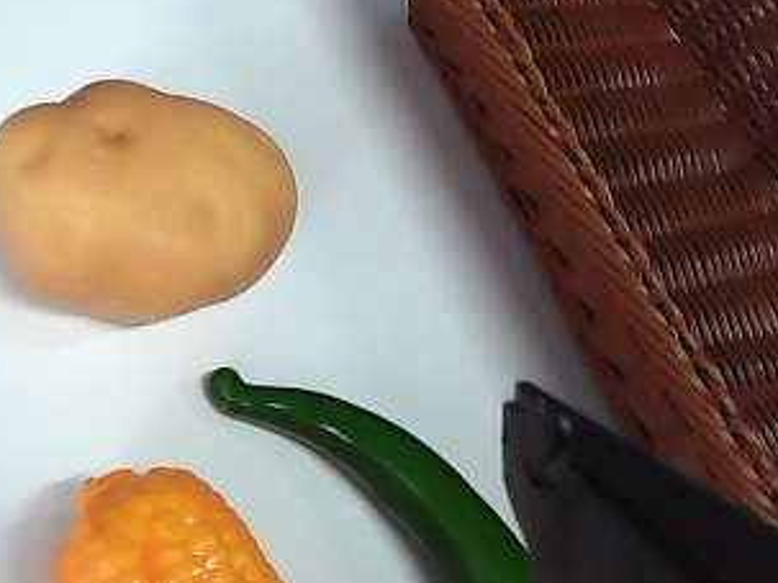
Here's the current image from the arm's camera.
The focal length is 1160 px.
[request] To put the potato dead centre, is aiming the camera a bit more to the left the correct fix?
[reply] yes
[request] To bring the potato to the middle of the view, should the image content be dragged right or left?
[reply] right
